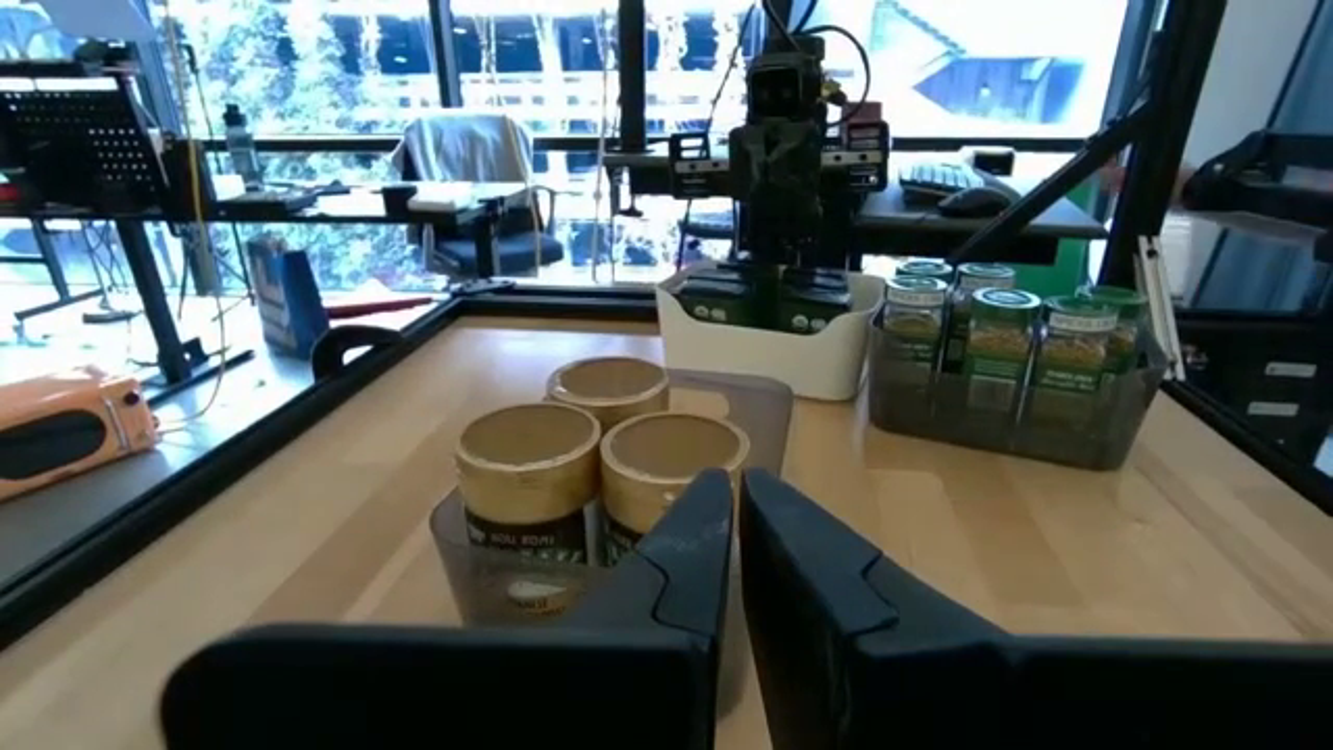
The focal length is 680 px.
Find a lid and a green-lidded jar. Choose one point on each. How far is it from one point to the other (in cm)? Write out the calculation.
Lid: pixel (913, 290), depth: about 49.4 cm
Green-lidded jar: pixel (1007, 309), depth: about 46.0 cm
Offset across the image: about 5.5 cm
Depth offset = 49.4 - 46.0 = 3.4 cm
Straight-line distance = sqrt(offset across the image^2 + depth offset^2) = sqrt(5.5^2 + 3.4^2) = 6.5 cm
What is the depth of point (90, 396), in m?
2.24
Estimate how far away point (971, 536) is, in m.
0.39
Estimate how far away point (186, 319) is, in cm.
323.8
